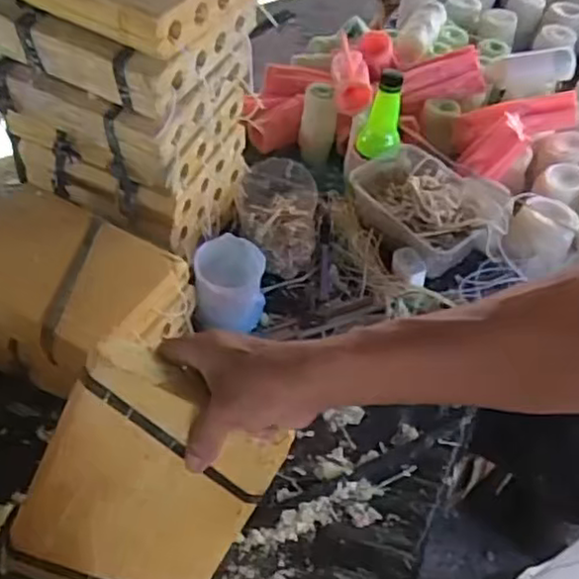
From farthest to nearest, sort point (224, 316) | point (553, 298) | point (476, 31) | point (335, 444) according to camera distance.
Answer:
point (476, 31)
point (224, 316)
point (335, 444)
point (553, 298)

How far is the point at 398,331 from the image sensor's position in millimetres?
469

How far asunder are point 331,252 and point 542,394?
1.512 feet

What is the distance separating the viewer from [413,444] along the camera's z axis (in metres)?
0.713

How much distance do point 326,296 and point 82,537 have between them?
0.419 m

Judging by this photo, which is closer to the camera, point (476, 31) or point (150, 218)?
point (150, 218)

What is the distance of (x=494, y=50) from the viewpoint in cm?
112.9

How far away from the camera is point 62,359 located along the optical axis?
64.1 cm

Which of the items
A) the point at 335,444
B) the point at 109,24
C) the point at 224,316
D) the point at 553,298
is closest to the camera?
the point at 553,298

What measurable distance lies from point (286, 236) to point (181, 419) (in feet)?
1.161

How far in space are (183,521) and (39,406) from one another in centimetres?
28.0

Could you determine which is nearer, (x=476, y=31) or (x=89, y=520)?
(x=89, y=520)

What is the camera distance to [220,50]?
0.730 meters

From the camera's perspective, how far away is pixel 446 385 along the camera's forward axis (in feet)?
1.535

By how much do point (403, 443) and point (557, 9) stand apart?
2.904 feet

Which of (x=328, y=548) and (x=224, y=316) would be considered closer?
(x=328, y=548)

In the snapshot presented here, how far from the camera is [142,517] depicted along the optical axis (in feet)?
1.729

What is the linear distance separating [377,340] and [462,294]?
15.53 inches

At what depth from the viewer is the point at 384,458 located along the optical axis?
2.306 feet

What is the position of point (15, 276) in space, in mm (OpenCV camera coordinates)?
(-268, -12, 667)

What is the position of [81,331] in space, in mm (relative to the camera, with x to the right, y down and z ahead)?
(-196, 39, 642)

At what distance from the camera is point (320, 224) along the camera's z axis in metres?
0.921

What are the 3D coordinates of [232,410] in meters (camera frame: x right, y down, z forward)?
(-0.039, 0.082, 0.463)
